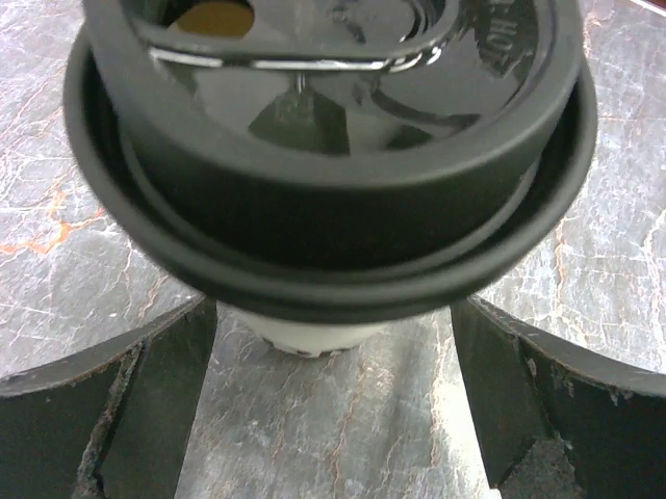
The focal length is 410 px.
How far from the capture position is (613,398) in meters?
0.063

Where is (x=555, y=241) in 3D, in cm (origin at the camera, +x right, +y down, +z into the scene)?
(10.5, -0.5, 19.8)

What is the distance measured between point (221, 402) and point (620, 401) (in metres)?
0.130

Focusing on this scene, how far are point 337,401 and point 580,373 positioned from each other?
98mm

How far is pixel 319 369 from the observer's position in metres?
0.161

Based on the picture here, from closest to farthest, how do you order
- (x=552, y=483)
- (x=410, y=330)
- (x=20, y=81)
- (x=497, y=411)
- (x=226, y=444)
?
(x=552, y=483) < (x=497, y=411) < (x=226, y=444) < (x=410, y=330) < (x=20, y=81)

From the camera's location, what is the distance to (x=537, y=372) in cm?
8.6

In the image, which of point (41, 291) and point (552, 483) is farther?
point (41, 291)

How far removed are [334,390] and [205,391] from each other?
4.9 centimetres

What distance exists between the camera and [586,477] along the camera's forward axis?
0.071 metres

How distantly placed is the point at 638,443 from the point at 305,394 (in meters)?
0.116

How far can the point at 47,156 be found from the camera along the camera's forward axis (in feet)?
0.619

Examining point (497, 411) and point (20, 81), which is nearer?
point (497, 411)

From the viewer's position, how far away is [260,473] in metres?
0.143

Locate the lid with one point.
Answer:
(331, 135)

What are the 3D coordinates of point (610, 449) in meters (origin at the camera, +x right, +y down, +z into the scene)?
(0.043, 0.031, 0.064)

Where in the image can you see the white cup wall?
(312, 338)

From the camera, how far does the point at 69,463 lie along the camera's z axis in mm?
68

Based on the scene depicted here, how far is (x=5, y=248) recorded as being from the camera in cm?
16.8
